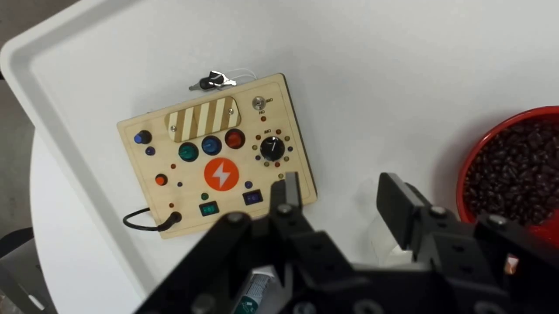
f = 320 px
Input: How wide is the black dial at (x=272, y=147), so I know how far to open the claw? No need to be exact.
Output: Approx. 3 centimetres.
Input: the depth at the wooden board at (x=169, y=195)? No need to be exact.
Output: Approx. 38 centimetres.
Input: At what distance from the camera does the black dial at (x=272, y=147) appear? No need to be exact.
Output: Approx. 34 centimetres.
